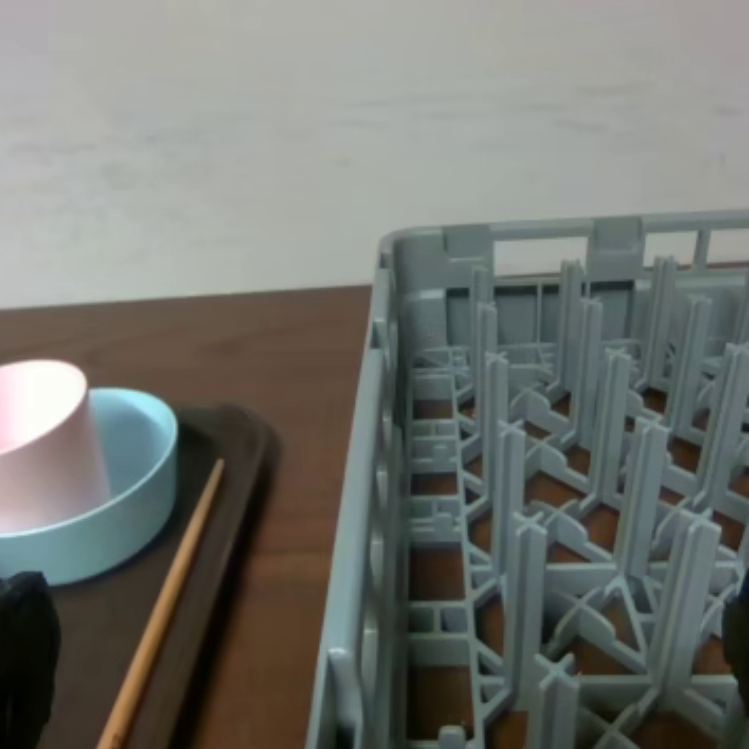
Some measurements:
My fingers vs the light blue bowl at 144,487: how far apart, left to right?
A. right 0.113 m B. left 0.113 m
-> B
If we only count the gripper's forward direction, how far is the light blue bowl at 144,487 from the fingertips?
A. 0.200 m B. 0.055 m C. 0.105 m
-> A
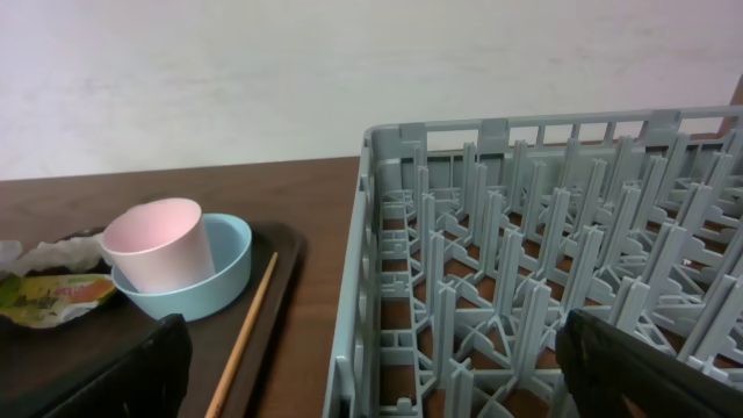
My fingers vs the snack wrapper at 52,294: how far apart, left to right?
A. right 0.292 m B. left 0.292 m
-> B
If we only count the gripper's forward direction, how far is the tissue at 34,256 from the fingertips?
A. 0.142 m B. 0.046 m C. 0.250 m D. 0.080 m
-> C
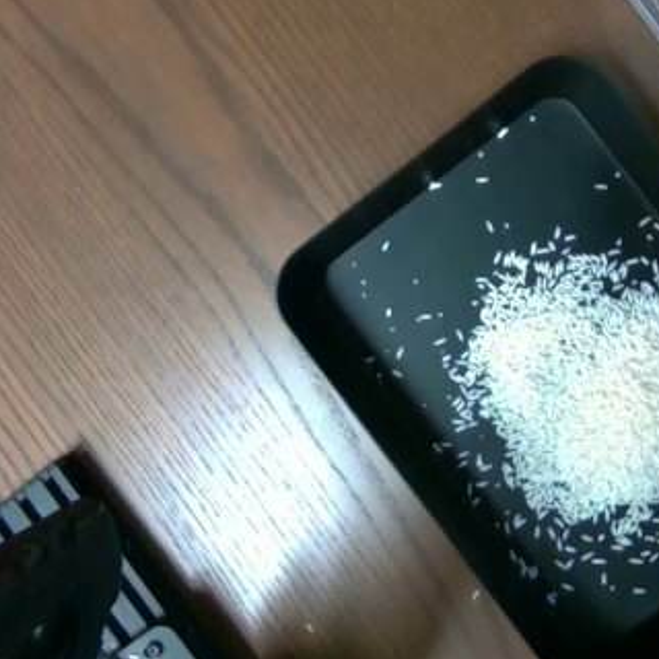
My fingers vs the black tray at 355,274: how far apart, left to right?
A. left 0.023 m B. right 0.023 m
-> A
If we only count the gripper's forward direction, how far is the black tray at 355,274 from the fingertips?
A. 0.255 m B. 0.056 m C. 0.119 m D. 0.026 m
-> A
